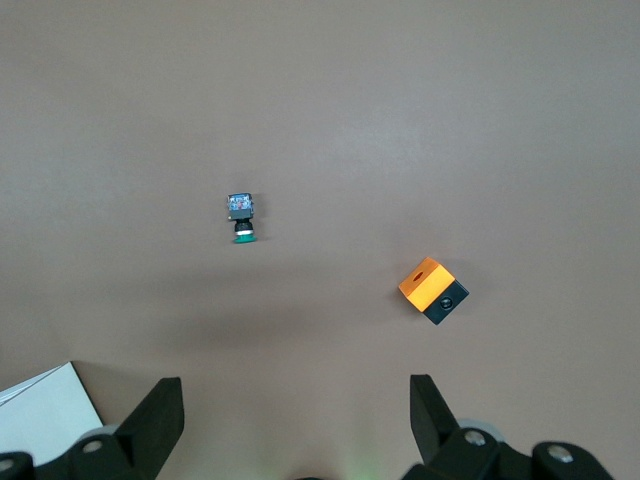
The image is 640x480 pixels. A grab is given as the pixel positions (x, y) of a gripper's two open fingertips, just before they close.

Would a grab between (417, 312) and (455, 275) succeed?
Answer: Yes

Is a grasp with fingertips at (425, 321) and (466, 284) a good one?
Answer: Yes

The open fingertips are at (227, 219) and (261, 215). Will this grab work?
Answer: Yes

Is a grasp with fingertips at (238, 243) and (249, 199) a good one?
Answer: No

